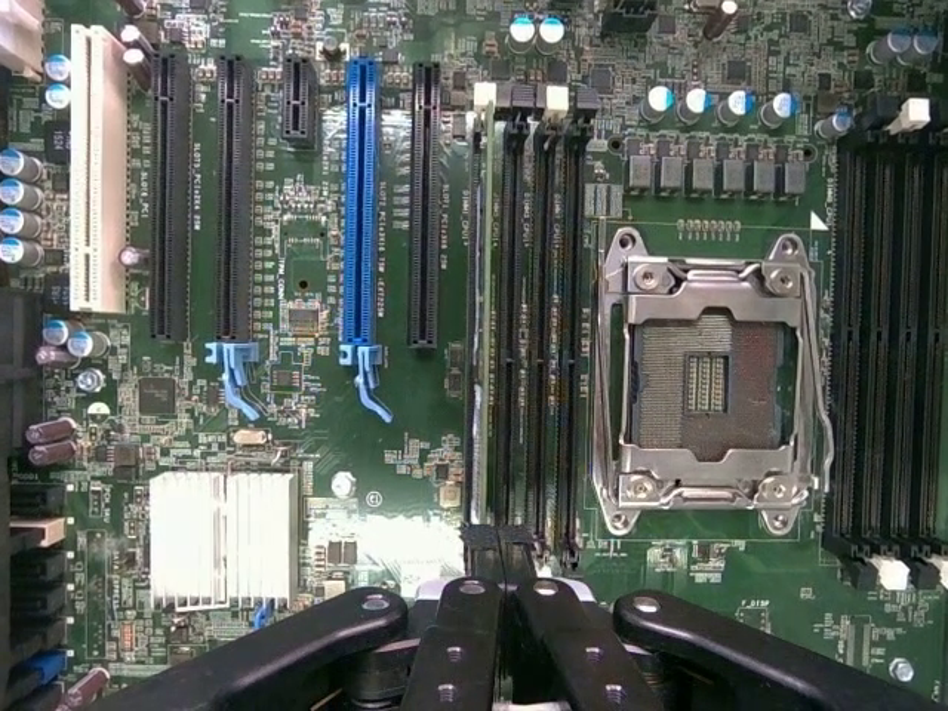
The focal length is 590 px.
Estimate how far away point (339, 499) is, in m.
0.19
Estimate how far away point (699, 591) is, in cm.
20.0
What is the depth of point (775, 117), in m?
0.19
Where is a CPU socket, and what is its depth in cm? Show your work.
Position in the image: (708, 411)
Endpoints: (710, 508), (716, 259)
Apparent size = √((716 - 710)² + (508 - 259)²) = 249 px
Real size ≈ 8.3 cm
Depth = focal length × real size / apparent size = 590 × 8.3 / 249 = 19.7 cm
